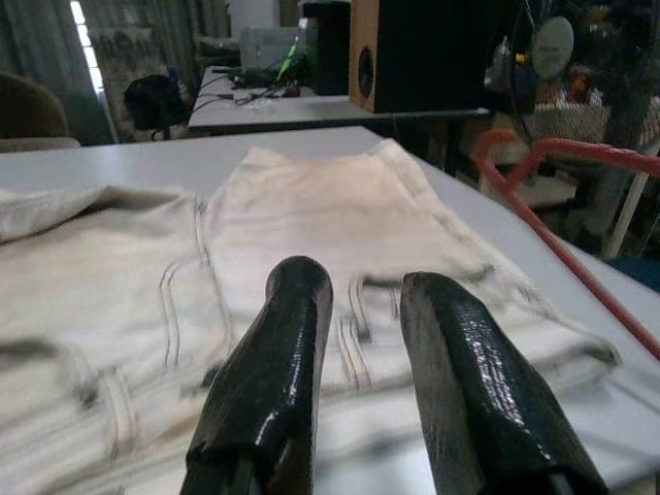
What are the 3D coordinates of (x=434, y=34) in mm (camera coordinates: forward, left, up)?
(864, -207, 439)

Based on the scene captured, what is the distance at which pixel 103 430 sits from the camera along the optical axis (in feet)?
0.66

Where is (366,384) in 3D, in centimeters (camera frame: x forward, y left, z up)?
(23.5, -1.8, -7.6)

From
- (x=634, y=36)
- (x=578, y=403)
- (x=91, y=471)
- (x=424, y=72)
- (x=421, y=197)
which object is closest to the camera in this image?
(x=91, y=471)

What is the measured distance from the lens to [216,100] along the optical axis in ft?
3.44

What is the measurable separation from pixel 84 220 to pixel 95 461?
10.61 inches

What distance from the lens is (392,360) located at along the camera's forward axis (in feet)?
0.81

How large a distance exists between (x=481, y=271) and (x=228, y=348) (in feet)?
0.67

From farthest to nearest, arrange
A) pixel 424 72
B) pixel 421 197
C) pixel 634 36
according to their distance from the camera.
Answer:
pixel 424 72 → pixel 634 36 → pixel 421 197

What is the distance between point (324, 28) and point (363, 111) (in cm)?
34.0

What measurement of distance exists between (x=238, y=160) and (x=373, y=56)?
1.472 feet

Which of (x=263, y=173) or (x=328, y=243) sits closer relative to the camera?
(x=328, y=243)

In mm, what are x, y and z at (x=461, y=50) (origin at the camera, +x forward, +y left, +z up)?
(892, -271, 420)

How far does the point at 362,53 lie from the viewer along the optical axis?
3.128ft

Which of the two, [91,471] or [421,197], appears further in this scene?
[421,197]

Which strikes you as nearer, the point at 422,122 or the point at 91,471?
the point at 91,471

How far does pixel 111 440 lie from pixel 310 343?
181 mm

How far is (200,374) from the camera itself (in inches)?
9.11

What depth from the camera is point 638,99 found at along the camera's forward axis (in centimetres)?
72.0

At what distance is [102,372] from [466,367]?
22.5 cm

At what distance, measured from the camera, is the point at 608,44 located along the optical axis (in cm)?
71.8

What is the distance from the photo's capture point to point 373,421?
8.52 inches

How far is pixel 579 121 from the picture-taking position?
2.645 feet
